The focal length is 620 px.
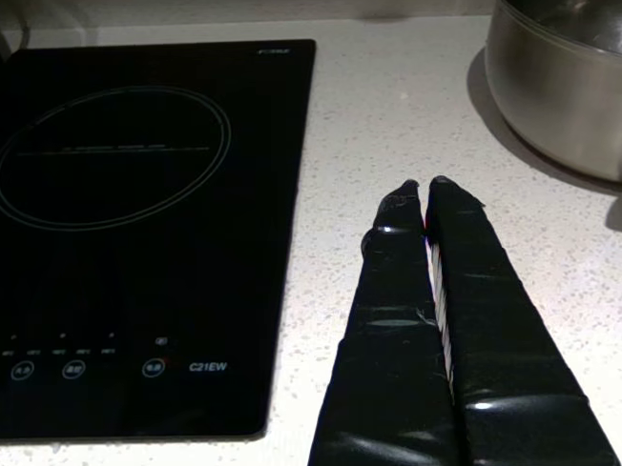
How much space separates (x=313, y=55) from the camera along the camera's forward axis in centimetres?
60.2

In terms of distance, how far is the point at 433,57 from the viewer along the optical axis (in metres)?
0.584

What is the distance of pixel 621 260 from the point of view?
383 millimetres

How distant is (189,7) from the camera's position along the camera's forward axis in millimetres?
664

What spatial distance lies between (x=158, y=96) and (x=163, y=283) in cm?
22.4

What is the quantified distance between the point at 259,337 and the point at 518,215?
0.651ft

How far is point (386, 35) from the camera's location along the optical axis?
0.621 m

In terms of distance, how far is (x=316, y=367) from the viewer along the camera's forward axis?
35.6 centimetres

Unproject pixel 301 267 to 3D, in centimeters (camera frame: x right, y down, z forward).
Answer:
(-0.4, 2.3, 41.3)

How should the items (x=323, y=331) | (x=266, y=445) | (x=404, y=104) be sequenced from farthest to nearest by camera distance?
1. (x=404, y=104)
2. (x=323, y=331)
3. (x=266, y=445)

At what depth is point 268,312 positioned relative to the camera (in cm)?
38.7

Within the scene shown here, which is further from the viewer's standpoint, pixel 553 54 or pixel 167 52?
pixel 167 52

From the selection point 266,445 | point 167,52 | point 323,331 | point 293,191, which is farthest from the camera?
point 167,52

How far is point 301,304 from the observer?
1.280ft

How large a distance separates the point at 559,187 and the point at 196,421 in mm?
297

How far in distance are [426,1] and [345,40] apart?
0.101 meters

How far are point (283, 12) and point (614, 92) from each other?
1.271 feet

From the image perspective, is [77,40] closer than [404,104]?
No

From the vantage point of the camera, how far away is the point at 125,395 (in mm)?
357

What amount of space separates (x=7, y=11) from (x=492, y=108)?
512mm

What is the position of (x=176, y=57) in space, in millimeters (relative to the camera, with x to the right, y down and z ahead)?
(-129, -170, 616)

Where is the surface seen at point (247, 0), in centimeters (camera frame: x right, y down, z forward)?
(-6.4, -24.4, 65.7)
